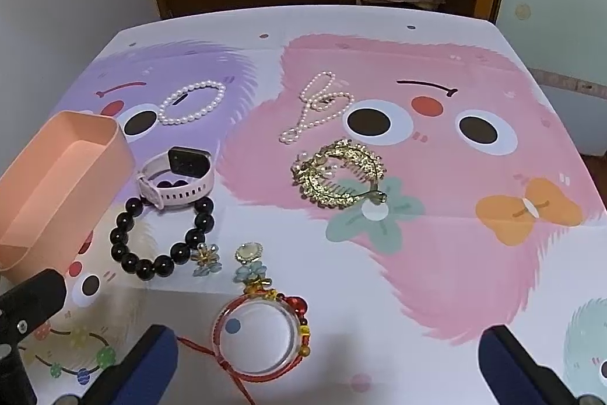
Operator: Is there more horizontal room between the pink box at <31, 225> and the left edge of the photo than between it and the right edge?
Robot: no
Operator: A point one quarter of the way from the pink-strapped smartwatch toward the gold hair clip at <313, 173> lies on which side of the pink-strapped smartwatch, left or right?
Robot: right
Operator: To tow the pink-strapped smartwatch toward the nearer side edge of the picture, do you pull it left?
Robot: yes
